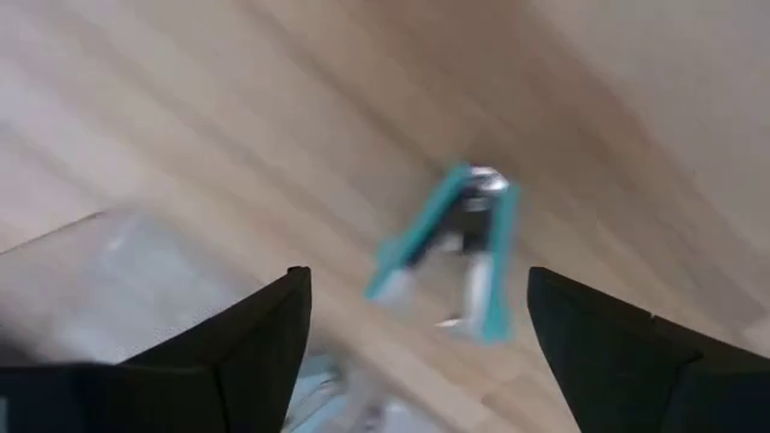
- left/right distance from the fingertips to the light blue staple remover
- 13 millimetres right
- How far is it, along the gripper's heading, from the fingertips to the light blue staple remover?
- 14 millimetres
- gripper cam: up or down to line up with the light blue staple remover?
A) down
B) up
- B) up
